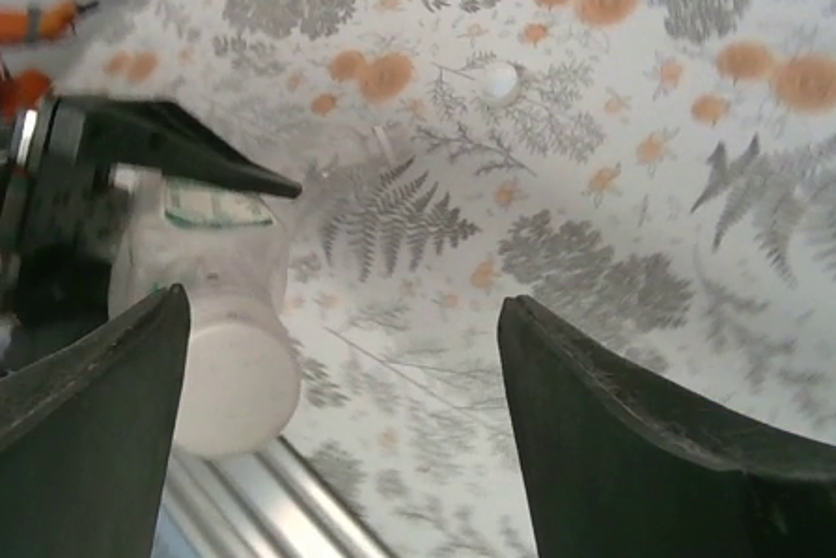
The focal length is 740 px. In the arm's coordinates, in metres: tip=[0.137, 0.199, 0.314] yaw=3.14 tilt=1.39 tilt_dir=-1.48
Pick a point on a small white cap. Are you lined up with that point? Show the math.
Small white cap: at (502, 83)
Going straight down, the gripper lands at: (608, 496)
Offset right in the picture ≈ -0.028 m
Offset up in the picture ≈ 0.282 m
Picture right, in the arm's axes = (cos(yaw), sin(yaw)) = (cos(3.14), sin(3.14)) = (-1.000, 0.002)
Picture up, in the arm's axes = (-sin(yaw), cos(yaw)) = (-0.002, -1.000)
Move = offset right * picture right + offset up * picture up = -0.028 * (-1.000, 0.002) + 0.282 * (-0.002, -1.000) = (0.027, -0.282) m
Target = tip + move = (0.137, 0.199) + (0.027, -0.282) = (0.164, -0.083) m
Distance to move = sqrt(0.027^2 + (-0.282)^2) = 0.283 m
Lined up (within 0.02 m)? 0.283 >= 0.02, so no
